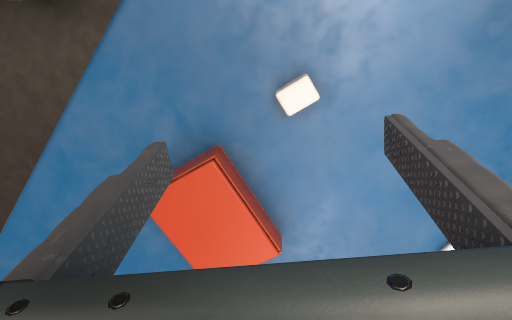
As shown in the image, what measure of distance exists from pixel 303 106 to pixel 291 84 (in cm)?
2.7

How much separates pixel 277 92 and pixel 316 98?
0.041m

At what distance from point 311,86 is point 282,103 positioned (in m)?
0.035

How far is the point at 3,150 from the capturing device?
1.274 metres

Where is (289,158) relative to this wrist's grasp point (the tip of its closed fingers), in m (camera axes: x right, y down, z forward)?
(0.029, 0.006, 0.202)

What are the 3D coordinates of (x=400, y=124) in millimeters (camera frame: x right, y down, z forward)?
(75, -18, 179)

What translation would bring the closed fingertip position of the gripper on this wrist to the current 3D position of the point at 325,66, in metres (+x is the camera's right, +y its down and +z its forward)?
(0.063, -0.091, 0.157)

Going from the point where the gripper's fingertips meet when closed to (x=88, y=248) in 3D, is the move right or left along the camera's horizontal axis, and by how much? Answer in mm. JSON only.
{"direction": "left", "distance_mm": 70}

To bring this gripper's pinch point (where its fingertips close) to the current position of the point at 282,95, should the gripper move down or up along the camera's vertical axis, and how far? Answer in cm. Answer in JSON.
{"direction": "up", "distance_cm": 6.0}

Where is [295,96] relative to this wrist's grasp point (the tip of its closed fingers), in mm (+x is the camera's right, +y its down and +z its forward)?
(31, -59, 154)

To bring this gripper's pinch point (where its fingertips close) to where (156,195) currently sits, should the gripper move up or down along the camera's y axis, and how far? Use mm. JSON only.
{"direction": "down", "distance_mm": 27}

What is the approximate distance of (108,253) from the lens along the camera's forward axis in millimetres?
134

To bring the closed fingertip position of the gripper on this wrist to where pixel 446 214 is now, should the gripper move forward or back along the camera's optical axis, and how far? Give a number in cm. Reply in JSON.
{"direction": "back", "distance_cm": 8.2}

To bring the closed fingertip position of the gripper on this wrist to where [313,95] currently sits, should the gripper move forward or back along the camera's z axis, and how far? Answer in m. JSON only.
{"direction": "forward", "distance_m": 0.152}

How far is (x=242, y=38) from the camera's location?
1.176 feet

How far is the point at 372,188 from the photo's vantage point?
420 millimetres

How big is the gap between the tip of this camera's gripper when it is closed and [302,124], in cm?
19.2

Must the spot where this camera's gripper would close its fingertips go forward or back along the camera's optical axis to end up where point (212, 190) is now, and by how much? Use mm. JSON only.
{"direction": "forward", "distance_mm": 177}

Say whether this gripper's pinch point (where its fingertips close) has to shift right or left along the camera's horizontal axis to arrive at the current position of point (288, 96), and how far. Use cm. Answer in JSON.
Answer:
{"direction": "right", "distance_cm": 2.4}

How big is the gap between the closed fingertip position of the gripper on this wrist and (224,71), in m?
0.193
